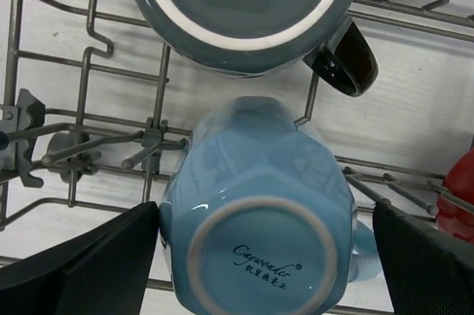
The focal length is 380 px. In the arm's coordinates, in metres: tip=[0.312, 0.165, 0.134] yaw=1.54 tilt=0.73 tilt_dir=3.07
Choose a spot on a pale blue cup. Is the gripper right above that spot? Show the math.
Pale blue cup: at (257, 208)
Where the gripper would land: (263, 202)
Gap right in the picture ≈ -0.002 m
Gap up in the picture ≈ 0.007 m
Picture right, in the arm's axes = (cos(yaw), sin(yaw)) = (cos(1.54), sin(1.54)) = (0.031, 1.000)
Picture up, in the arm's axes = (-sin(yaw), cos(yaw)) = (-1.000, 0.031)
Move = gap right × picture right + gap up × picture up = -0.002 × (0.031, 1.000) + 0.007 × (-1.000, 0.031) = (-0.007, -0.002) m
New position = tip + move = (0.312, 0.165) + (-0.007, -0.002) = (0.305, 0.163) m
Length of the move = √((-0.007)² + (-0.002)²) = 0.007 m
Lined up (within 0.02 m)? 0.007 < 0.02, so yes
